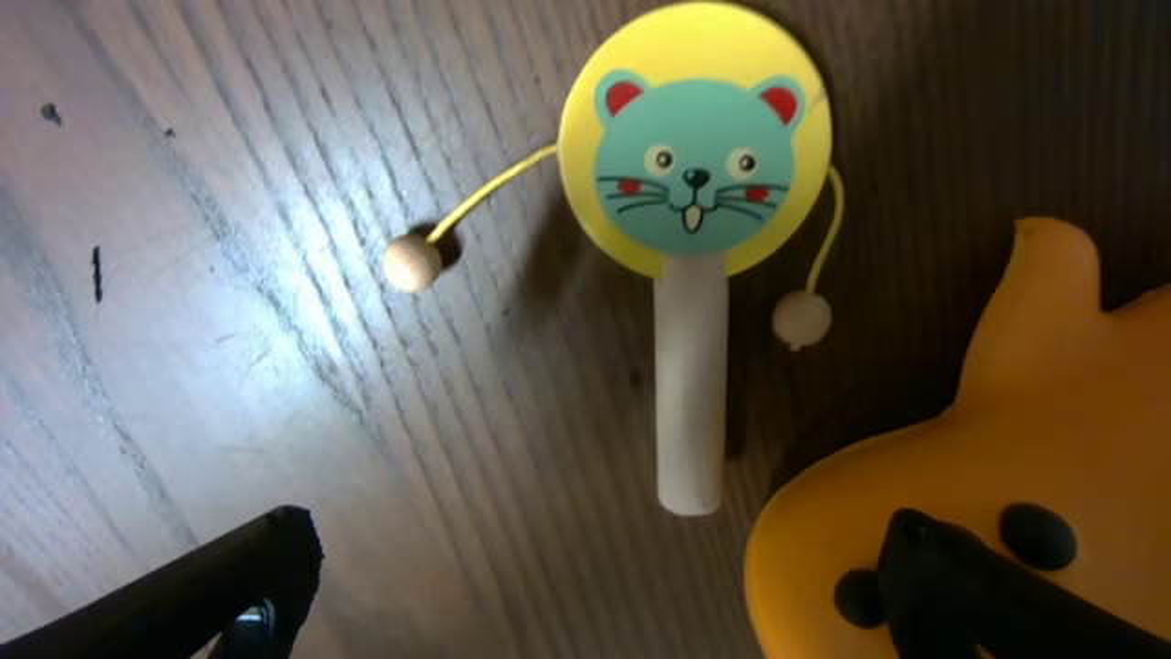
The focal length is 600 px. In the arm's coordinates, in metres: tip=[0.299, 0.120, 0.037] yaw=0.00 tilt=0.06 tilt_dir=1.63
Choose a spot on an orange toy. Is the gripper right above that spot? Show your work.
Orange toy: pixel (1051, 436)
Going straight down, the gripper lands at: (586, 389)
Error right in the picture ≈ 0.082 m
Error up in the picture ≈ 0.011 m, after correcting for the viewing angle (in raw pixels, the point is below the landing spot)
Picture right, in the arm's axes = (cos(yaw), sin(yaw)) = (cos(0.00), sin(0.00)) = (1.000, 0.000)
Picture up, in the arm's axes = (-sin(yaw), cos(yaw)) = (0.000, 1.000)
Move = error right × picture right + error up × picture up = 0.082 × (1.000, 0.000) + 0.011 × (0.000, 1.000) = (0.082, 0.011) m
Goal = tip + move = (0.299, 0.120) + (0.082, 0.011) = (0.381, 0.131) m
Length of the move = √(0.082² + 0.011²) = 0.083 m
Lined up (within 0.02 m)? 0.083 ≥ 0.02, so no
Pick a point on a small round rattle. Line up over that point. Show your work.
Small round rattle: pixel (692, 140)
Going straight down, the gripper lands at: (586, 389)
Error right in the picture ≈ 0.020 m
Error up in the picture ≈ 0.058 m
Picture right, in the arm's axes = (cos(yaw), sin(yaw)) = (cos(0.00), sin(0.00)) = (1.000, 0.000)
Picture up, in the arm's axes = (-sin(yaw), cos(yaw)) = (0.000, 1.000)
Move = error right × picture right + error up × picture up = 0.020 × (1.000, 0.000) + 0.058 × (0.000, 1.000) = (0.020, 0.058) m
Goal = tip + move = (0.299, 0.120) + (0.020, 0.058) = (0.319, 0.178) m
Length of the move = √(0.020² + 0.058²) = 0.061 m
Lined up already (within 0.02 m)? 0.061 ≥ 0.02, so no
